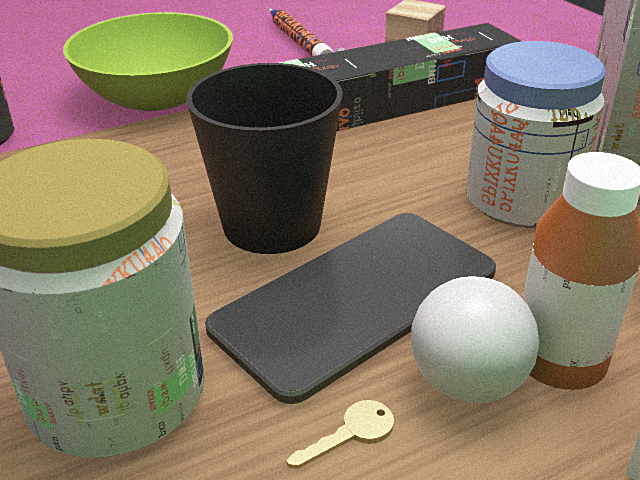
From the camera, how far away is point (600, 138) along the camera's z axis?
48.8 cm

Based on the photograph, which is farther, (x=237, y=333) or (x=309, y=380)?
(x=237, y=333)

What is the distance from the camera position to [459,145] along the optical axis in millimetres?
548

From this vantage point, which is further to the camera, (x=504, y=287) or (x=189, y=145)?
(x=189, y=145)

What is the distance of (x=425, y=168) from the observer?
1.711ft

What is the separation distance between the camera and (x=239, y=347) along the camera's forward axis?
0.369 meters

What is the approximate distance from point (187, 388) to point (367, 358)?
0.297 feet

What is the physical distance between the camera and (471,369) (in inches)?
12.49

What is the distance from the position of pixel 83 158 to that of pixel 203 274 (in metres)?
0.138

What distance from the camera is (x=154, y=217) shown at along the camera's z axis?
28.0 cm

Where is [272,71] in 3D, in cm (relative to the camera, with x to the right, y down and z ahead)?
(-2.8, -10.0, 45.0)

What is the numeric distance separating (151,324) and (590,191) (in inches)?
7.16

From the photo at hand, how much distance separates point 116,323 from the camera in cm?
28.2

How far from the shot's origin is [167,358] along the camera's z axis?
30.9 cm

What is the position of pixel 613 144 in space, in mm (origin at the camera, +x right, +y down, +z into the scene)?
(179, -58, 464)

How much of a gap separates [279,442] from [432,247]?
0.510 feet

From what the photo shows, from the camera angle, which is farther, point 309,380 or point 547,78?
point 547,78
